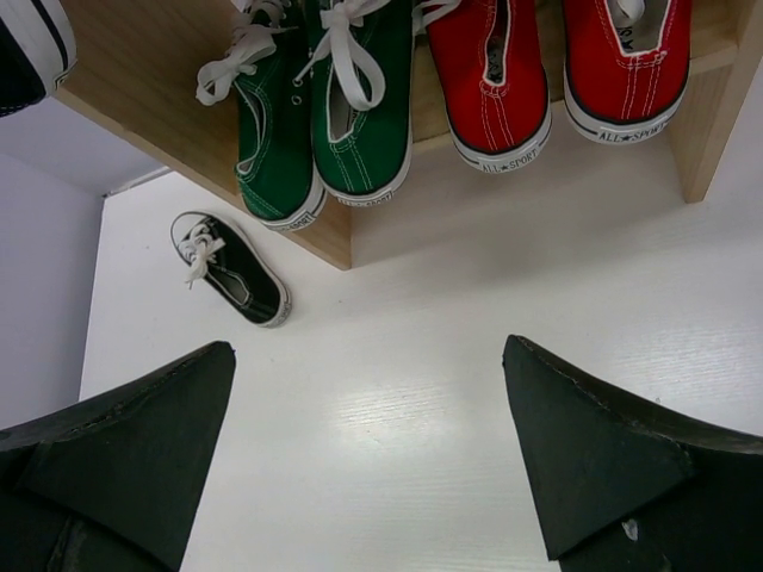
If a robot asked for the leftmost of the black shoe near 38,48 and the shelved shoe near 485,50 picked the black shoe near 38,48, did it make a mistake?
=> No
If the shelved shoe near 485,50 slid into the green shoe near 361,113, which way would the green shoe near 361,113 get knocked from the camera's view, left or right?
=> Left
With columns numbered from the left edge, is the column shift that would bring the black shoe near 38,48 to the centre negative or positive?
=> Positive
